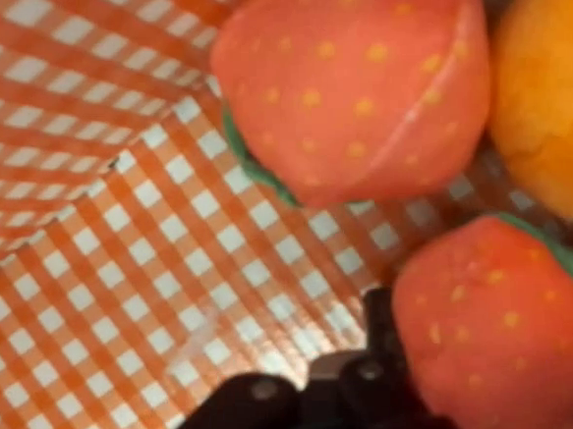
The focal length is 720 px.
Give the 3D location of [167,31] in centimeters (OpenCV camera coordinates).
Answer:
(-2.2, -3.4, 13.9)

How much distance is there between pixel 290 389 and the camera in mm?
119

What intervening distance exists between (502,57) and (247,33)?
4.5 cm

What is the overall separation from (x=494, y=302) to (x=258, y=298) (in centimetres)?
7.0

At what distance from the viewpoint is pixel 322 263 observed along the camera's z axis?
175mm

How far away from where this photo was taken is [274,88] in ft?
0.403

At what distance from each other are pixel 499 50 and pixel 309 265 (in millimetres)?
72

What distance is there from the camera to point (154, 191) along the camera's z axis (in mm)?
180

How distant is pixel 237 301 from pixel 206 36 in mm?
66

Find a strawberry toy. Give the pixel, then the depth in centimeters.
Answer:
(511, 310), 12.4 centimeters

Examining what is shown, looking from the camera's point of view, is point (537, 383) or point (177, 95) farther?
point (177, 95)

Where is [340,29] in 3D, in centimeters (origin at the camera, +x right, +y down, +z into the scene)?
(0.9, -2.9, 11.5)

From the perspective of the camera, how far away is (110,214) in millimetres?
184

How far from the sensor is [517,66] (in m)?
0.123

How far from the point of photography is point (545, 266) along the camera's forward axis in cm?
12.8

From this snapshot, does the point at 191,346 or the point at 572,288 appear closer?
the point at 572,288

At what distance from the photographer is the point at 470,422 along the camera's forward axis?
12.7 cm

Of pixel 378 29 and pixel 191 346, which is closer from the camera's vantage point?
pixel 378 29
